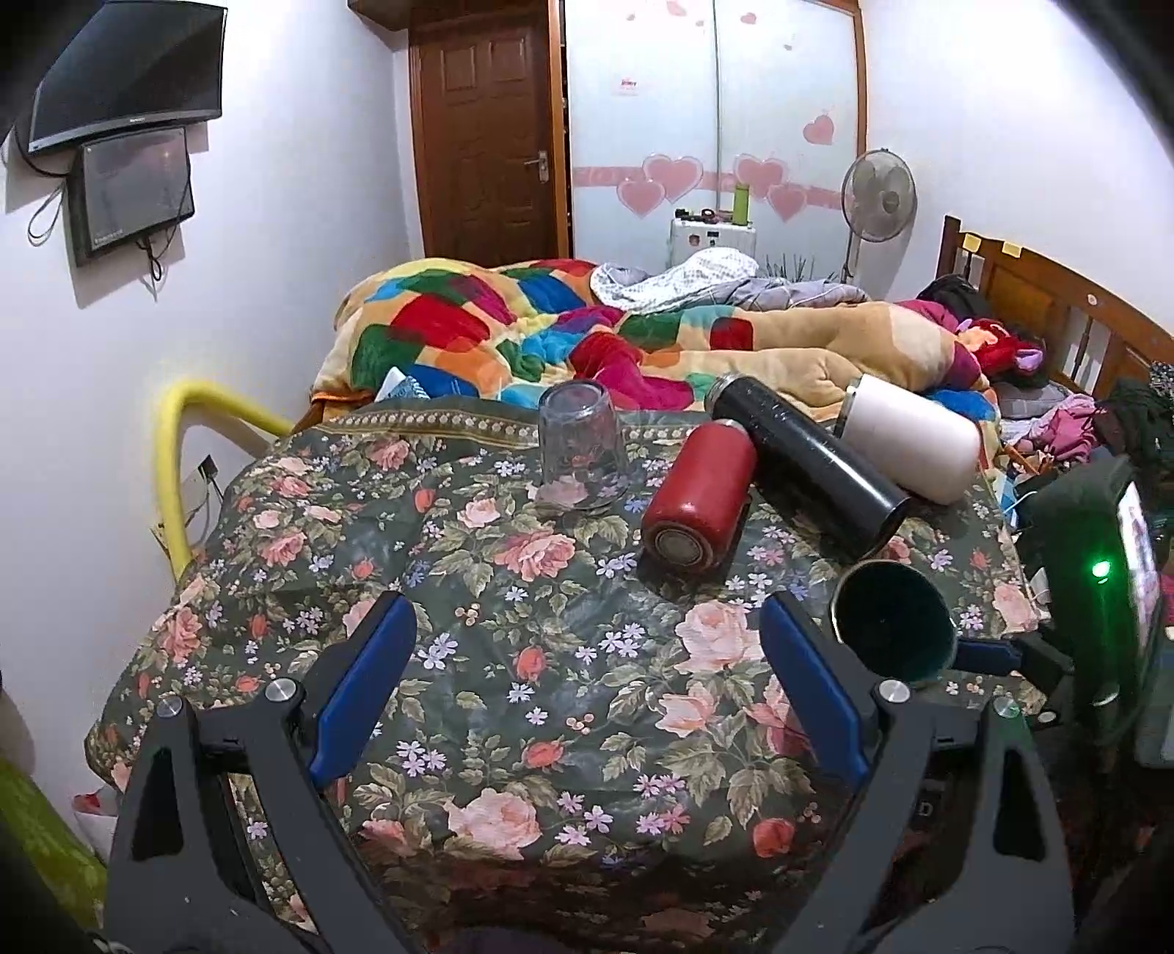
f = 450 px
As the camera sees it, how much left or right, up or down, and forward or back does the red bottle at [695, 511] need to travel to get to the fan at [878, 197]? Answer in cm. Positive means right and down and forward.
[+109.2, -112.4, +99.8]

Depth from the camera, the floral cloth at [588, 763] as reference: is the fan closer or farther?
farther

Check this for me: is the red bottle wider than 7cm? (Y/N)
N.

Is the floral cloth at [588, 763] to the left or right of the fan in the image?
left

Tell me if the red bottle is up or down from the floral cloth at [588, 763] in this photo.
up

